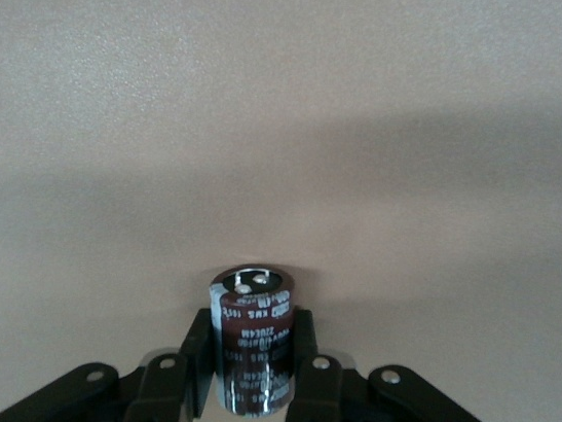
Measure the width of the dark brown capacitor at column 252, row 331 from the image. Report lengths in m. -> 0.027
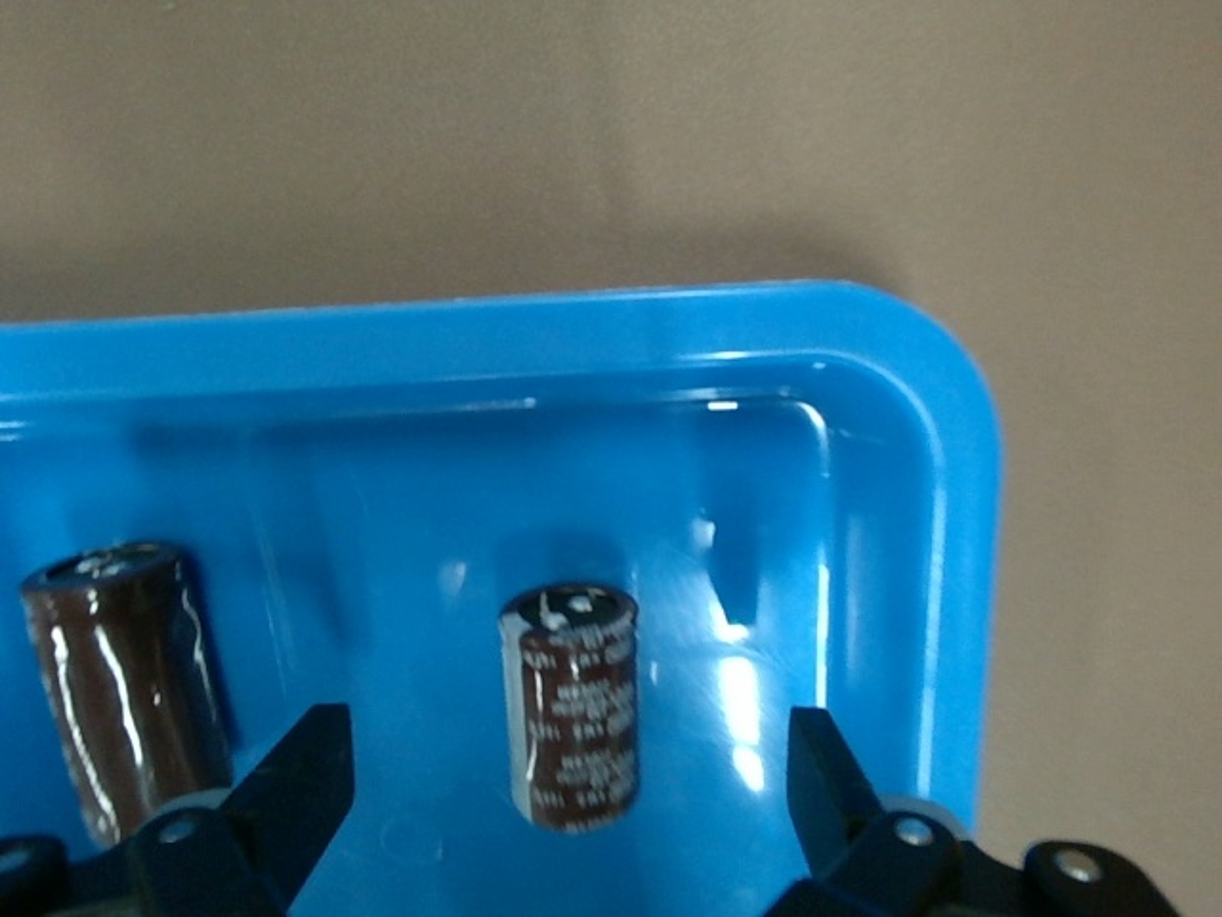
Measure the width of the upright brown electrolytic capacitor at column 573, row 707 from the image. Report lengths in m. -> 0.028
